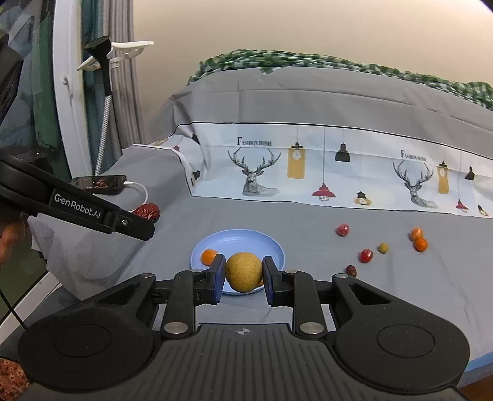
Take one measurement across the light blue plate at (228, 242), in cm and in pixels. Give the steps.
Physical size ≈ 19.8 cm
Edge pixels: (194, 248), (283, 250)
Apparent size = sqrt((283 - 194)^2 + (250 - 248)^2) = 89 px
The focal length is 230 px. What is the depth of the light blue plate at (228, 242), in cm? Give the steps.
Distance = focal length * physical size / apparent size = 230 * 19.8 / 89 = 51.2 cm
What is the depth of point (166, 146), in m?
0.763
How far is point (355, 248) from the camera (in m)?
0.516
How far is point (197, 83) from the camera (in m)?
0.822
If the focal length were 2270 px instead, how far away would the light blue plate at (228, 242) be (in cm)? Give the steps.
Distance = focal length * physical size / apparent size = 2270 * 19.8 / 89 = 505.0 cm
